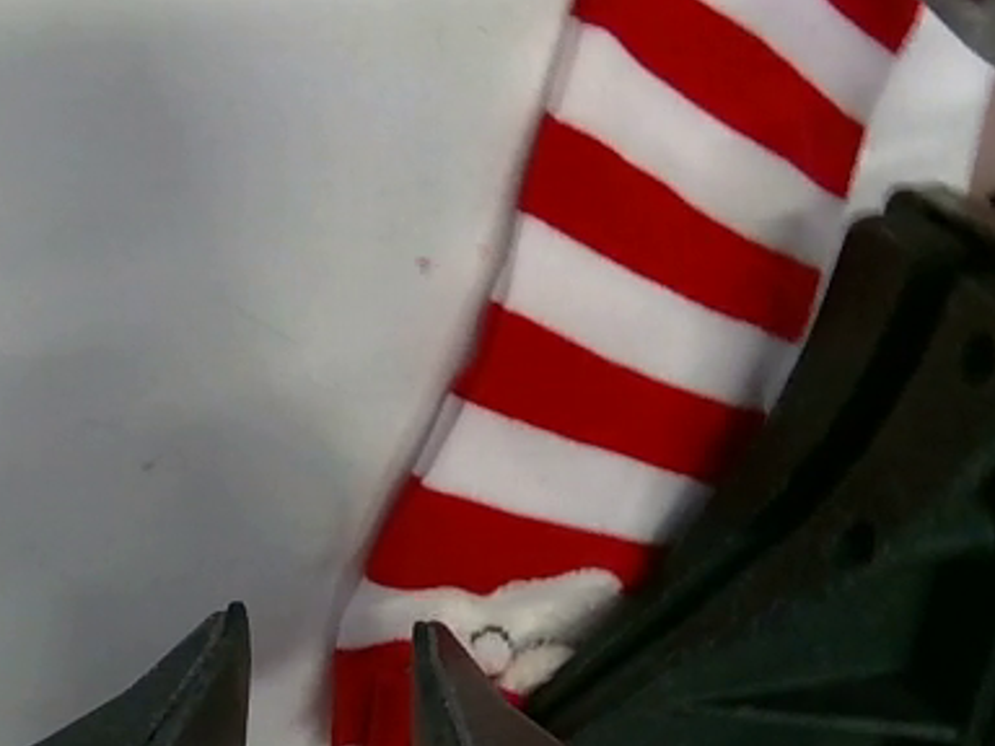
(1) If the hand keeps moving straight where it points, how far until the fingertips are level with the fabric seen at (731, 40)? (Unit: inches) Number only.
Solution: 4.1
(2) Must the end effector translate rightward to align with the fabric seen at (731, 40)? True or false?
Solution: True
